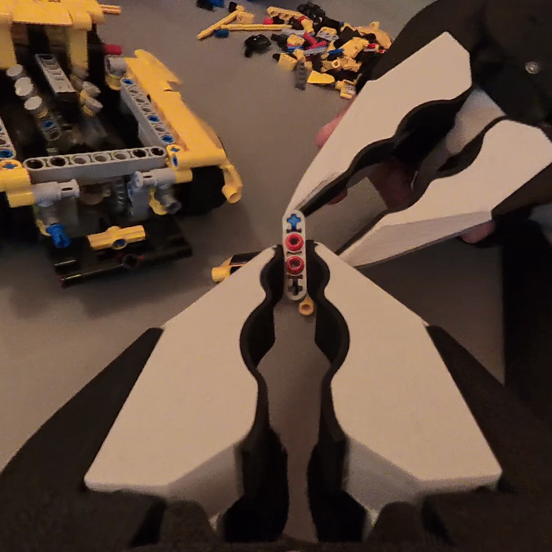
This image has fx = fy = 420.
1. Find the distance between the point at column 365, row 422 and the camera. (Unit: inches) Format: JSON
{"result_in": 2.8}
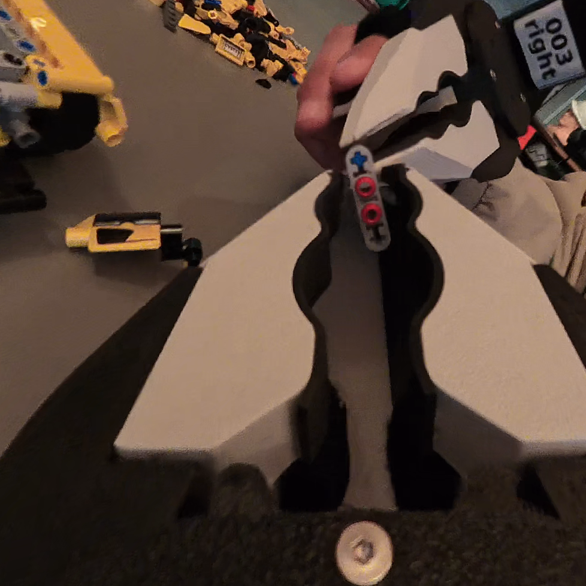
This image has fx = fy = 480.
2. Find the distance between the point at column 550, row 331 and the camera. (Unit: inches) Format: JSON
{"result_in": 3.0}
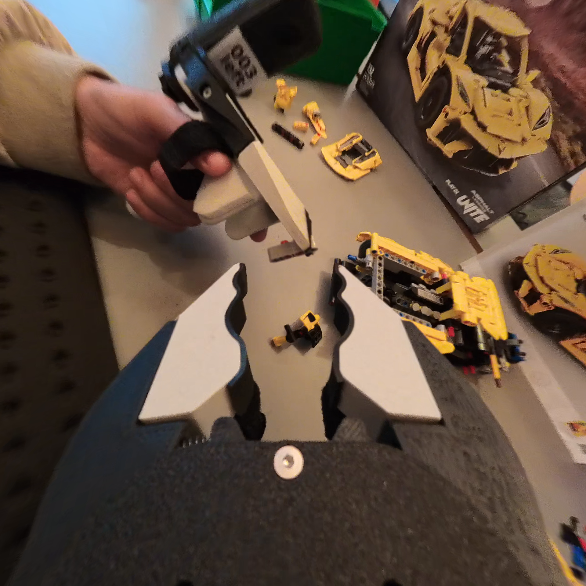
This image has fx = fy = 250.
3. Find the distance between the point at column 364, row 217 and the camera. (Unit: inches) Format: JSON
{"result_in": 13.7}
